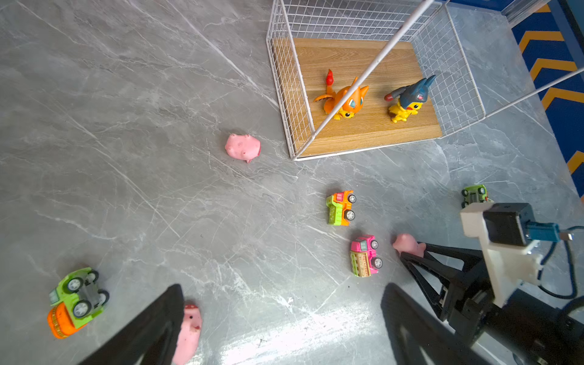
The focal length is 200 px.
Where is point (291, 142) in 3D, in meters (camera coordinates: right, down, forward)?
(0.010, -0.051, 0.301)

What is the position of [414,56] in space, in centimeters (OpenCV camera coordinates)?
(25.7, -22.7, 40.4)

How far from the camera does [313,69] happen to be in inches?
13.17

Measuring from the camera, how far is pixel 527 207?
0.618 ft

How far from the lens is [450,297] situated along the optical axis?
23.1 centimetres

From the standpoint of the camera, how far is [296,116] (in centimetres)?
30.7

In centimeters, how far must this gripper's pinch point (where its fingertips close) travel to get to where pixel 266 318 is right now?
19.4

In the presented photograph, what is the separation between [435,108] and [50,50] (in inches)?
23.99

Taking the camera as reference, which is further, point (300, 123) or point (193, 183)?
point (300, 123)

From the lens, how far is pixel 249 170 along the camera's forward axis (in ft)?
0.94

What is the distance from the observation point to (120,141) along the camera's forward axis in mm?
253

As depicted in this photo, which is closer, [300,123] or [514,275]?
[514,275]

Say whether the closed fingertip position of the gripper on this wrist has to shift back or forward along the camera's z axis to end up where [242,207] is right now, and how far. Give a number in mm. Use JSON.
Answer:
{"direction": "forward", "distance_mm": 179}

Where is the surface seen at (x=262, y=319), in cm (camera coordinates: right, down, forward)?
(-2.7, 16.1, 25.1)

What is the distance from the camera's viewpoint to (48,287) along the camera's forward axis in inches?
8.20

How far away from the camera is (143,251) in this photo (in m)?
0.23

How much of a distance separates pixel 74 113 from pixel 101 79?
0.05 m

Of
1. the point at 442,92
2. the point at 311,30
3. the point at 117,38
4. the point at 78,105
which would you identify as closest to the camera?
the point at 78,105

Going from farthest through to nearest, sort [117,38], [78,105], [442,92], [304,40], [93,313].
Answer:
[442,92] > [304,40] > [117,38] > [78,105] > [93,313]

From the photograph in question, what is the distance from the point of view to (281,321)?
256mm

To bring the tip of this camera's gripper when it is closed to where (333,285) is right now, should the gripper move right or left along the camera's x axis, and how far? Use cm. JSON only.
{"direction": "right", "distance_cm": 6.8}

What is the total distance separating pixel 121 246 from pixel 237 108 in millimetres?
215

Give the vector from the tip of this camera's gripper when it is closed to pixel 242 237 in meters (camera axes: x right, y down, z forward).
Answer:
(-0.054, 0.020, 0.171)

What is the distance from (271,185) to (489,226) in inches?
9.48

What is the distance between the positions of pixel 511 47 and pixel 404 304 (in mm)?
785

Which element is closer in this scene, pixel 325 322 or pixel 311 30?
pixel 325 322

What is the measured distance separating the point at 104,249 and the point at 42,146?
0.13 meters
